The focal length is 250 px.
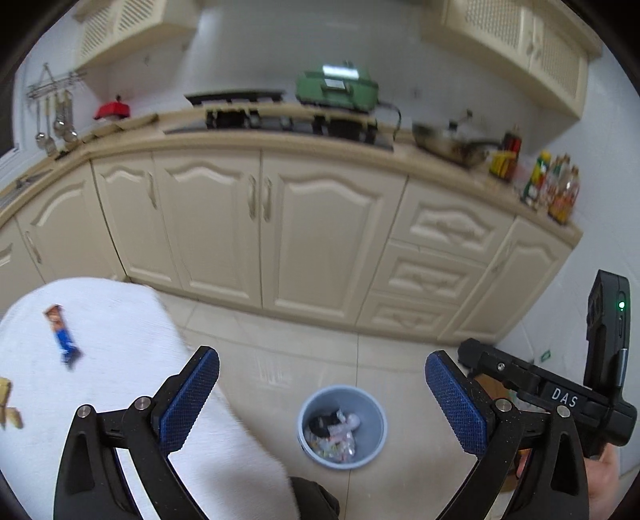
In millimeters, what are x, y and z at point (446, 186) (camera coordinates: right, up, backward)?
(319, 235, -564)

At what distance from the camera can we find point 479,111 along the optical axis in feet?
2.703

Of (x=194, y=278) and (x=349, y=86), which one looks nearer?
(x=349, y=86)

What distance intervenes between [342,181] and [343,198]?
0.157ft

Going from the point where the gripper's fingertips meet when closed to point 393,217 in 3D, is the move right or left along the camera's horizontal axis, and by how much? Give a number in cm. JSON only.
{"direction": "right", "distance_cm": 19.4}

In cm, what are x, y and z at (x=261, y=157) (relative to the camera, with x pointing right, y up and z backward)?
(-14.9, 30.7, -58.3)

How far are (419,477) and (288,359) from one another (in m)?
0.695

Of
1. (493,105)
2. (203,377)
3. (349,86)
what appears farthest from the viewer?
(493,105)

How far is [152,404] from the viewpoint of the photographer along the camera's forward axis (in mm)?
63

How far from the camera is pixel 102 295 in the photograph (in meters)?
0.230

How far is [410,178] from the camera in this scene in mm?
572

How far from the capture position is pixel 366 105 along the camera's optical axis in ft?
1.767

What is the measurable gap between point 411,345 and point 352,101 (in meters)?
1.004

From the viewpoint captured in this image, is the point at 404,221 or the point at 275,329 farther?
the point at 275,329

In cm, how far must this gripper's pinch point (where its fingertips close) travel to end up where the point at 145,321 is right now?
19.5

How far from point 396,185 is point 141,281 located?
111.9 cm

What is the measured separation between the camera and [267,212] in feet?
2.261

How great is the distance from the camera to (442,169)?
1.927ft

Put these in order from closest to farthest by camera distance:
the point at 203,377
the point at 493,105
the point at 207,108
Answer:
the point at 203,377
the point at 207,108
the point at 493,105

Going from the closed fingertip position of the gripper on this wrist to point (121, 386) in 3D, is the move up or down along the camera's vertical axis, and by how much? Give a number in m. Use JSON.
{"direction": "down", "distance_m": 0.062}

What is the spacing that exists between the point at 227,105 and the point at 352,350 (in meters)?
1.022

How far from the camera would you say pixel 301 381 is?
3.004 feet

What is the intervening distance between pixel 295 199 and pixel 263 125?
0.876 feet

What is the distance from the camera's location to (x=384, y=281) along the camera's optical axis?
2.624 ft

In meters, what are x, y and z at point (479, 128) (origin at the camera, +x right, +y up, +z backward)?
(0.751, 0.711, -0.878)

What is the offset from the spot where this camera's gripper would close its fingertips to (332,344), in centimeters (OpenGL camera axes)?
(4.9, -24.3, -92.8)

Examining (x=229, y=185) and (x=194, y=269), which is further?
(x=194, y=269)
